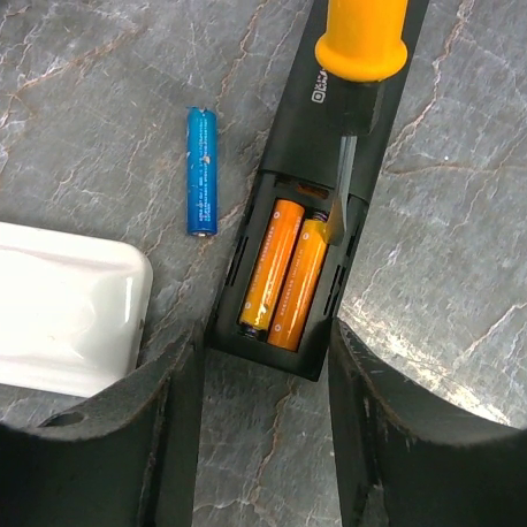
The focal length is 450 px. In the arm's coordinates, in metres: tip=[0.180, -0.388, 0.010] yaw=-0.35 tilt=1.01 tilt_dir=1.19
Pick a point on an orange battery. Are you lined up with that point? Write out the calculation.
Orange battery: at (269, 273)
Where the gripper would land if it went straight down: (268, 336)
Error right in the image ≈ 0.000 m
Error up in the image ≈ 0.019 m
Image right, in the arm's axes = (cos(yaw), sin(yaw)) = (cos(-0.35), sin(-0.35)) = (0.939, -0.343)
Image up, in the arm's axes = (-sin(yaw), cos(yaw)) = (0.343, 0.939)
Move = error right * image right + error up * image up = 0.000 * (0.939, -0.343) + 0.019 * (0.343, 0.939) = (0.007, 0.018) m
Goal = tip + move = (0.180, -0.388) + (0.007, 0.018) = (0.187, -0.370) m
Length of the move = sqrt(0.007^2 + 0.018^2) = 0.019 m
Lined up (within 0.02 m)? 0.019 < 0.02, so yes
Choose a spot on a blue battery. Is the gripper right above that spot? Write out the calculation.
Blue battery: at (200, 121)
Where the gripper would land if it went straight down: (268, 336)
Error right in the image ≈ -0.022 m
Error up in the image ≈ 0.072 m
Image right, in the arm's axes = (cos(yaw), sin(yaw)) = (cos(-0.35), sin(-0.35)) = (0.939, -0.343)
Image up, in the arm's axes = (-sin(yaw), cos(yaw)) = (0.343, 0.939)
Move = error right * image right + error up * image up = -0.022 * (0.939, -0.343) + 0.072 * (0.343, 0.939) = (0.004, 0.075) m
Goal = tip + move = (0.180, -0.388) + (0.004, 0.075) = (0.184, -0.313) m
Length of the move = sqrt(0.004^2 + 0.075^2) = 0.075 m
Lined up (within 0.02 m)? 0.075 >= 0.02, so no
